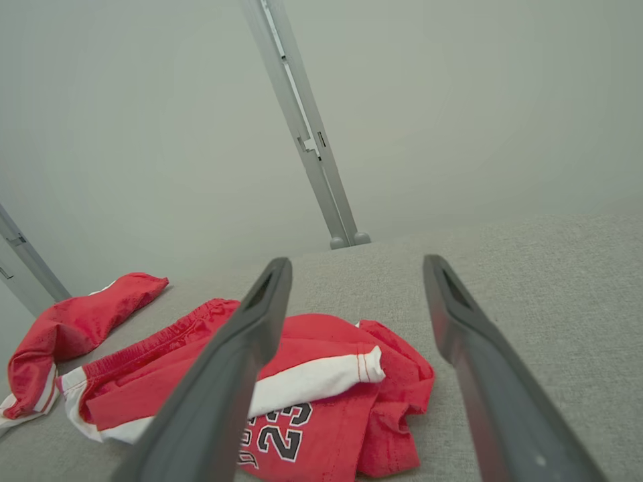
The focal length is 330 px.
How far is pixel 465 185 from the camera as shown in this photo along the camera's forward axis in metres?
0.734

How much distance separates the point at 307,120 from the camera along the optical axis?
75.4 cm

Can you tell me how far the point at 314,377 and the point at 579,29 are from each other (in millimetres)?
751

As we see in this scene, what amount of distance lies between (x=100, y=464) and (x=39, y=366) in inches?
7.49

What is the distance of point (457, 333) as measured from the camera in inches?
3.16

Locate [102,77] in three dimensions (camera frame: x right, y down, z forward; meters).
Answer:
(-0.528, -0.394, 0.816)

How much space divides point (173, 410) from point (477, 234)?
1.389 ft

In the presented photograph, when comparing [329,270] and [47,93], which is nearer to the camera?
[329,270]

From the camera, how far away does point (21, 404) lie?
0.380 m

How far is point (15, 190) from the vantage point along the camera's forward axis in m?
1.050

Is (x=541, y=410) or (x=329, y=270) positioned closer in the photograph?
(x=541, y=410)

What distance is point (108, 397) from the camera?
0.277 meters

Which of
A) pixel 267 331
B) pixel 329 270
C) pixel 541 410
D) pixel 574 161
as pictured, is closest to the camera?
pixel 541 410

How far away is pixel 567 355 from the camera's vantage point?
0.223 m

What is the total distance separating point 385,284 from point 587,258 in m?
0.203

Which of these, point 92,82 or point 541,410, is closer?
point 541,410

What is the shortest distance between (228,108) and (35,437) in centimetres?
67.6

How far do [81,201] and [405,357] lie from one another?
110.3cm

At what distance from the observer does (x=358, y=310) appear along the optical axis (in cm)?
34.9

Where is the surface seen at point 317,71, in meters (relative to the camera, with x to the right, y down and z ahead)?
(-0.007, -0.358, 0.698)

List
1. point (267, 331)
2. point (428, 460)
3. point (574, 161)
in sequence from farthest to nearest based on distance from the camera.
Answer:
point (574, 161), point (428, 460), point (267, 331)

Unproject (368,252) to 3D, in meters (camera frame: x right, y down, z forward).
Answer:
(0.068, 0.017, 0.477)

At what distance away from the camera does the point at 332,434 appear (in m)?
0.207
